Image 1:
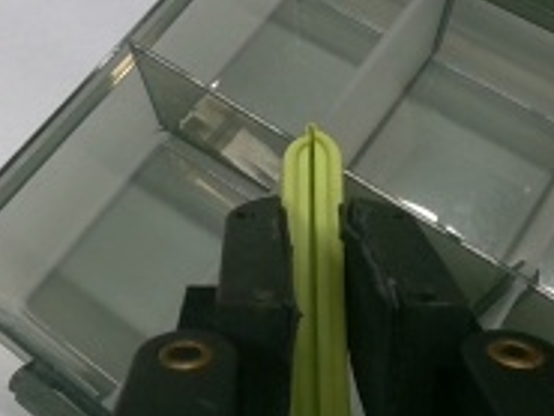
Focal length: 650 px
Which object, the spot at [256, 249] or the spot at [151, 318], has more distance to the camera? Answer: The spot at [151, 318]
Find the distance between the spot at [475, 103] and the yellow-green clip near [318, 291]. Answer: 10.8 cm
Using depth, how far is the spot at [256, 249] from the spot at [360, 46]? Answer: 12.2 cm
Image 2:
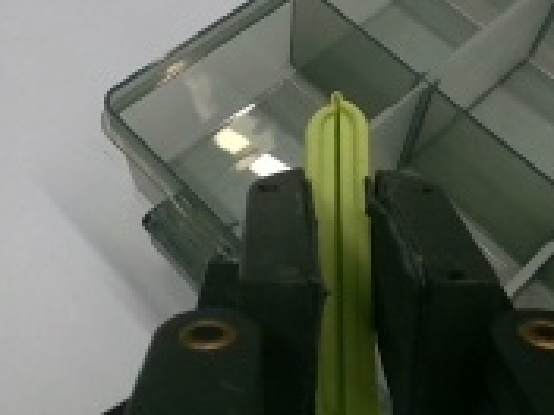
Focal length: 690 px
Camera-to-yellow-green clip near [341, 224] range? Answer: 9.3 cm
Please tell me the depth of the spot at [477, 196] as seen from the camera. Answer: 18.4 cm
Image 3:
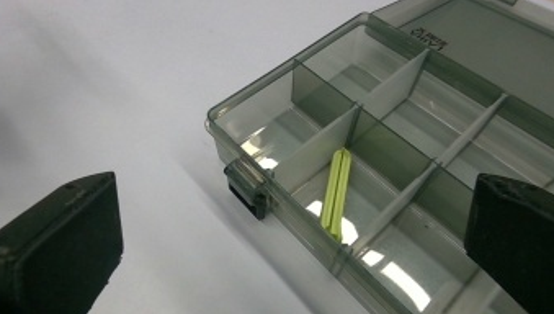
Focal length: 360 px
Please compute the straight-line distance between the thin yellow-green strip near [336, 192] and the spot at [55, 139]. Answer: 18.2 cm
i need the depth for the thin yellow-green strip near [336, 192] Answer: 19.7 cm
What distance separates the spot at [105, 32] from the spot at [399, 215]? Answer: 26.1 cm
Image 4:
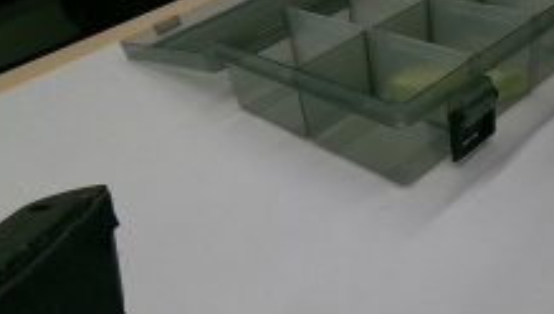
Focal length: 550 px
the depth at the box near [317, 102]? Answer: 25.4 cm
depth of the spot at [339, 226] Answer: 22.0 cm
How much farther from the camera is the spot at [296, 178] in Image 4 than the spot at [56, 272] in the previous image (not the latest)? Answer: 19.4 cm
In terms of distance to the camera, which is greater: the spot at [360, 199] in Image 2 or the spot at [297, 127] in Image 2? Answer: The spot at [297, 127] in Image 2
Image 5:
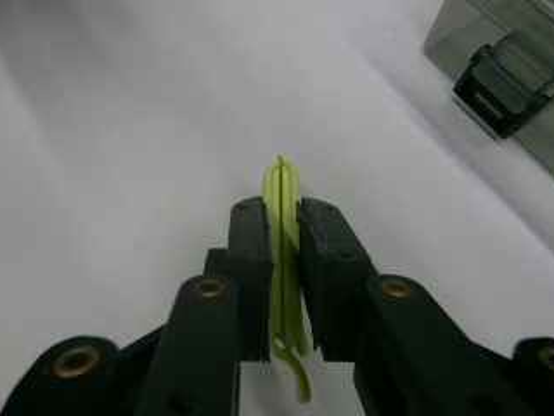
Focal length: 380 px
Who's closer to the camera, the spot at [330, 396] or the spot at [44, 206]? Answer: The spot at [330, 396]
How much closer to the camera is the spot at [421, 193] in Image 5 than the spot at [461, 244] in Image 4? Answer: 5.8 cm
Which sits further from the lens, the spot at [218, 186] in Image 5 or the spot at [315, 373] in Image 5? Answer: The spot at [218, 186] in Image 5
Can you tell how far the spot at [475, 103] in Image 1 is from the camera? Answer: 18.1 cm
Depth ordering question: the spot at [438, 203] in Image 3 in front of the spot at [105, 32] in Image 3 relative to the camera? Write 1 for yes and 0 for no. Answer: 1
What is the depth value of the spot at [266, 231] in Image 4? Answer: 22.8 cm
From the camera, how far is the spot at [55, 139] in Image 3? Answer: 22.5 cm
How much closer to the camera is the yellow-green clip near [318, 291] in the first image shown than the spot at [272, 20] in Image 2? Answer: 9.6 cm
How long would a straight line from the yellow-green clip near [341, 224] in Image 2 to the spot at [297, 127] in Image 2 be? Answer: 12.1 cm
